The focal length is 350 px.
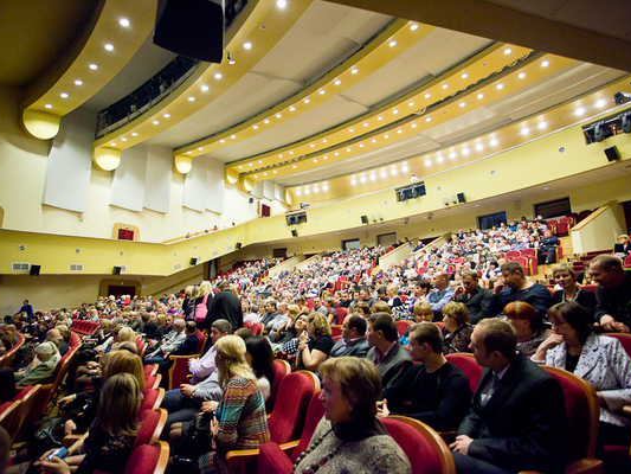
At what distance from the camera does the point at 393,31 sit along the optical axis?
7.90 metres

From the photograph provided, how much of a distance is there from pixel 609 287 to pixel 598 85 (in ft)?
36.1

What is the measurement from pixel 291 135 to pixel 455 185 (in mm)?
6833

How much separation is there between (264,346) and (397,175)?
14.9 metres

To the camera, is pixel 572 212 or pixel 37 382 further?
pixel 572 212

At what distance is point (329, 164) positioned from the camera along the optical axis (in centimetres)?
1664

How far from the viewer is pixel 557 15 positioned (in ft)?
6.38

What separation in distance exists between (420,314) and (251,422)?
5.66 feet

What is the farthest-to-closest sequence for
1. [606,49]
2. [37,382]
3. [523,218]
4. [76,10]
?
1. [523,218]
2. [76,10]
3. [37,382]
4. [606,49]

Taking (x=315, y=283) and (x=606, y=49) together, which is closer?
(x=606, y=49)

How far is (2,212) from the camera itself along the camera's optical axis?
34.3ft

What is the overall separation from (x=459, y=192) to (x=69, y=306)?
45.8 feet

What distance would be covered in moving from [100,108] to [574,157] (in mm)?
15428

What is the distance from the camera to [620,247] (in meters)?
5.85

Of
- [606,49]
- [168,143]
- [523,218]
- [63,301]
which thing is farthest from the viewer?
[168,143]

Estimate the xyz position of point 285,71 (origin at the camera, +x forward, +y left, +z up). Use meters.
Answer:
(10.88, 0.92, 5.18)

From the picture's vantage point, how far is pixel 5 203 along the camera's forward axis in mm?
10527

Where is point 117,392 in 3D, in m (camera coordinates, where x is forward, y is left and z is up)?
(1.61, 0.92, -0.72)

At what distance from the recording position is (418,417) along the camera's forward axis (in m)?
1.55

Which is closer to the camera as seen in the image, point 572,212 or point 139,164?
point 572,212

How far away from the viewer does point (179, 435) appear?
2083 mm

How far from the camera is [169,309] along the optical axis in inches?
360

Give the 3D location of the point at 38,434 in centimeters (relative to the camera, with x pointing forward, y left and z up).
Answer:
(214, 170, -121)
